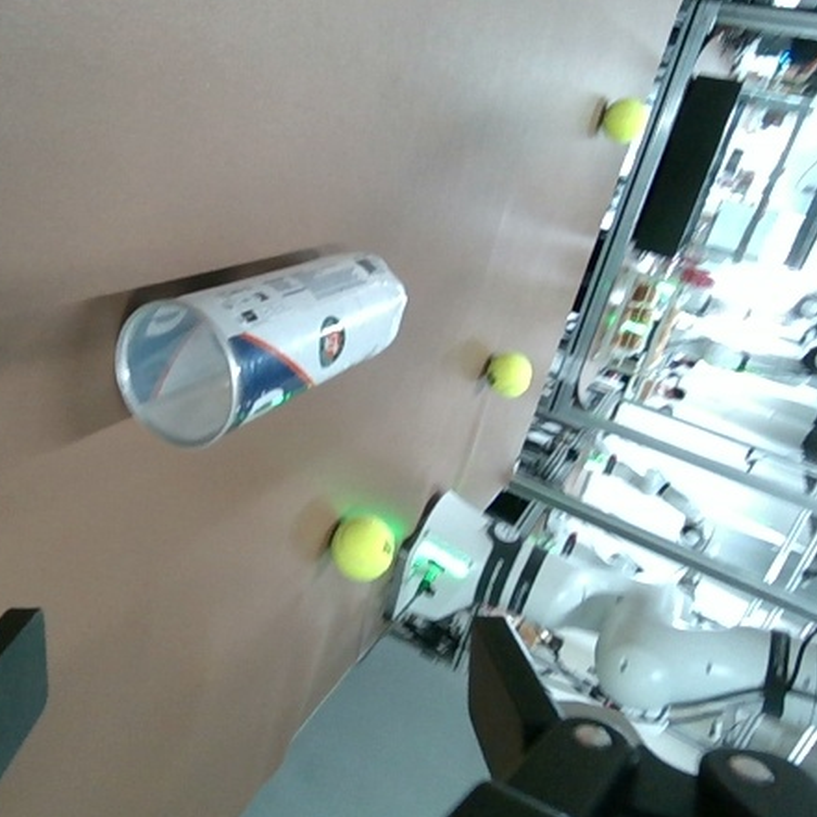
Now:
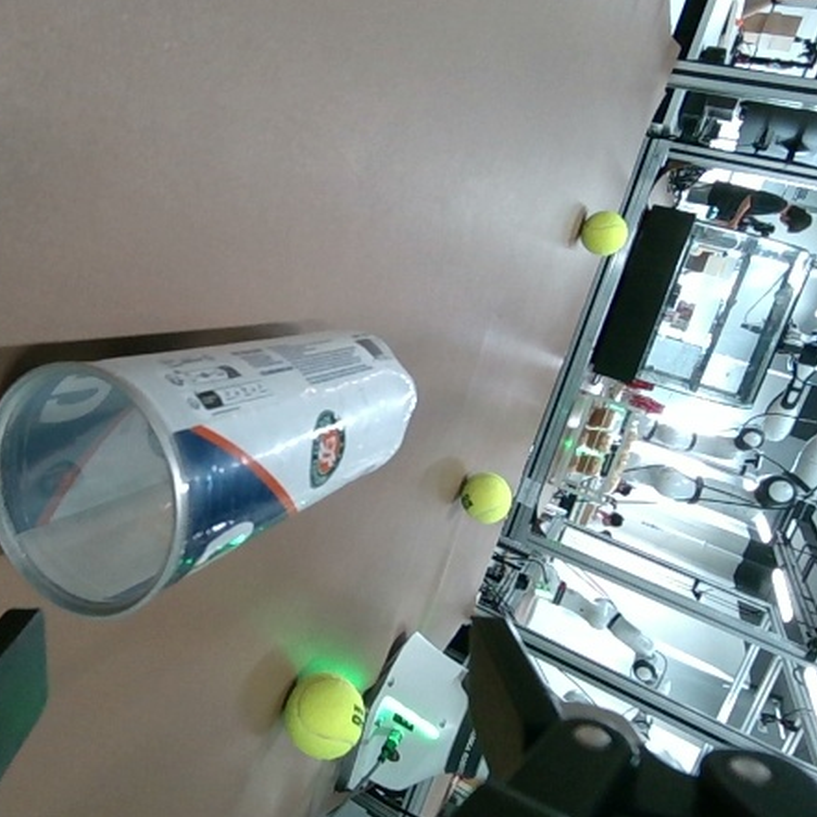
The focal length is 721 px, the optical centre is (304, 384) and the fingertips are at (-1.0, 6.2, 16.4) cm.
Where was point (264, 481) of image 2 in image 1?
[287, 365]
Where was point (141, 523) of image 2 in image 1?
[212, 395]
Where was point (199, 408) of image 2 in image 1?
[243, 322]
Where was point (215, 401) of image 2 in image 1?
[253, 316]
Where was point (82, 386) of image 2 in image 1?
[170, 311]
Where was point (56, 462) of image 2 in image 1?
[159, 359]
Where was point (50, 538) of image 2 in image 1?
[159, 405]
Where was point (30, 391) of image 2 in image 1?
[140, 318]
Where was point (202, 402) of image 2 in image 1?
[245, 318]
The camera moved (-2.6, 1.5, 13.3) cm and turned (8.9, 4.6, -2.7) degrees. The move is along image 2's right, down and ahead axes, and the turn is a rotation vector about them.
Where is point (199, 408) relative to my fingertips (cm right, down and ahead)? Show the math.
Match in image 1: (243, 322)
Lens distortion: small
With the camera's turn undone = (243, 322) rotated by (-8.9, -4.6, 2.7) degrees = (185, 430)
Disparity in y = 430 − 408 = 22 px
Pixels from centre = 430 − 384 = 46 px
Depth = (focal length × move down − pixels from centre × move ahead) ÷ disparity = (721 × 1.5 − 46 × 13.3) ÷ 22 = (1081.5 − 611.8) ÷ 22 = 469.7 ÷ 22 = 21.3 cm
Right of the camera = (x − centre x) × depth ÷ focal length = (199 − 304) × 21.3 ÷ 721 = -3.1 cm
Down from the camera = (y − centre y) × depth ÷ focal length = (408 − 384) × 21.3 ÷ 721 = 0.7 cm
From the fingertips = (right, down, depth) − fingertips = (-3.1, 0.7, 21.3) − (-1.0, 6.2, 16.4) = (-2.1, -5.5, 4.9) cm
Between the fingers? no
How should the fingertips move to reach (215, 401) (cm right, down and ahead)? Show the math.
Match in image 1: (253, 316)
Lens distortion: small
With the camera's turn undone = (253, 316) rotated by (-8.9, -4.6, 2.7) degrees = (195, 424)
Disparity in y = 424 − 401 = 23 px
Pixels from centre = 424 − 384 = 40 px
Depth = (focal length × move down − pixels from centre × move ahead) ÷ disparity = (721 × 1.5 − 40 × 13.3) ÷ 23 = (1081.5 − 532) ÷ 23 = 549.5 ÷ 23 = 23.9 cm
Right of the camera = (x − centre x) × depth ÷ focal length = (215 − 304) × 23.9 ÷ 721 = -3.0 cm
Down from the camera = (y − centre y) × depth ÷ focal length = (401 − 384) × 23.9 ÷ 721 = 0.6 cm
From the fingertips = (right, down, depth) − fingertips = (-3.0, 0.6, 23.9) − (-1.0, 6.2, 16.4) = (-2.0, -5.6, 7.5) cm
Between the fingers? no
